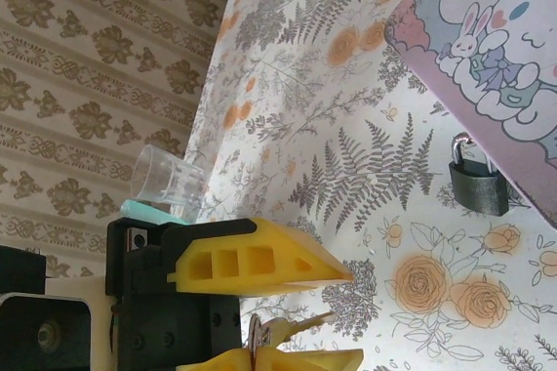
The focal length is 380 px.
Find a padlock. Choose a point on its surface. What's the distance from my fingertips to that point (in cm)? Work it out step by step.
Where the fingertips would meet: pixel (252, 369), depth ≈ 9.3 cm
Padlock: pixel (480, 187), depth ≈ 21.1 cm
Forward = object depth − fingertip depth = 21.1 − 9.3 = 11.8 cm
Right of the fingertips ≈ 12.9 cm
Down from the fingertips ≈ -5.6 cm
Distance = √(forward² + right² + down²) = √(11.8² + 12.9² + (-5.6)²) = 18.4 cm
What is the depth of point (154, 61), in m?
0.715
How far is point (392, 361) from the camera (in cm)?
25.8
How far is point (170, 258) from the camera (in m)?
0.152
